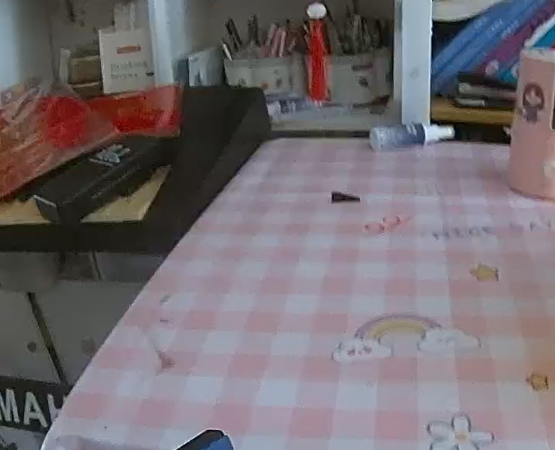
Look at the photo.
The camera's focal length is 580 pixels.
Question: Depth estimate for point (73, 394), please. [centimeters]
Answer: about 38.4 cm

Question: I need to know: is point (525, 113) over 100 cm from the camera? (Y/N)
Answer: N

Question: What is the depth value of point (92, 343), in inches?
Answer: about 48.5 in

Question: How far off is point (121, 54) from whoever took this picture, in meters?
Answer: about 0.959 m

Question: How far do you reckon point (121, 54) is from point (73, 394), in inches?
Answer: about 28.2 in

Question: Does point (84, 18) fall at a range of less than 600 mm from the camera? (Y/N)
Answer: N

